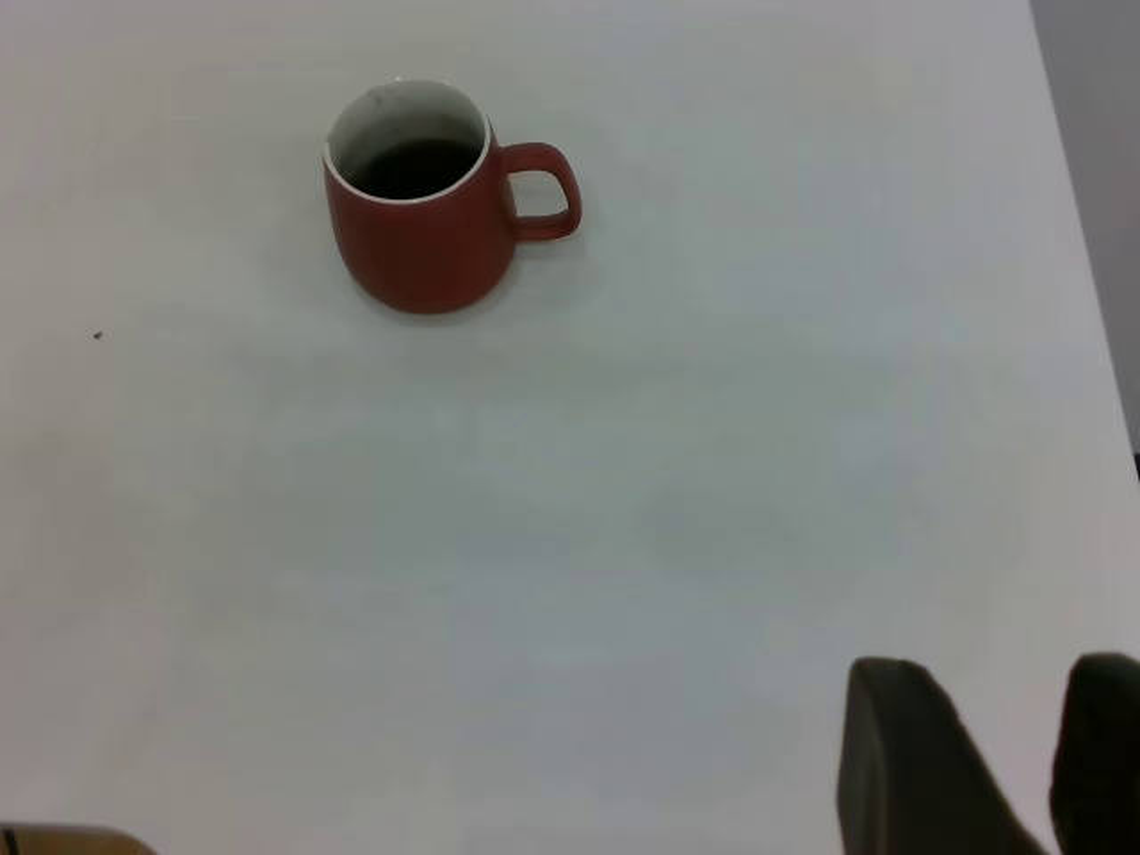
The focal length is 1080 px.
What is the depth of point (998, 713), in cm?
47.1
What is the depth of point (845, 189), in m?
0.617
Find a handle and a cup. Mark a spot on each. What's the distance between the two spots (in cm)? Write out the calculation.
Handle: pixel (531, 155), depth ≈ 53.7 cm
Cup: pixel (430, 227), depth ≈ 51.2 cm
Difference in the image plane ≈ 6.2 cm
Depth difference = 53.7 - 51.2 = 2.5 cm
Total distance = √(difference in the image plane² + depth difference²) = √(6.2² + 2.5²) = 6.7 cm
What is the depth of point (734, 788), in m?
0.457
